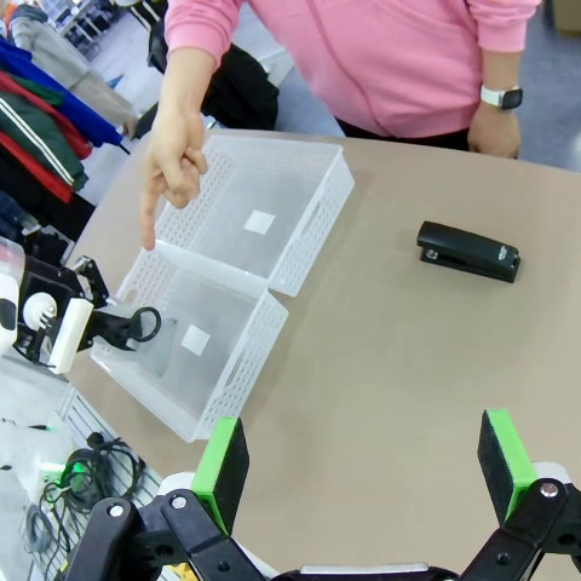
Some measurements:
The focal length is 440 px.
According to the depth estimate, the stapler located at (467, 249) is four hundred sixty-seven millimetres from the camera.
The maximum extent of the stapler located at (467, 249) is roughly one hundred seventeen millimetres.
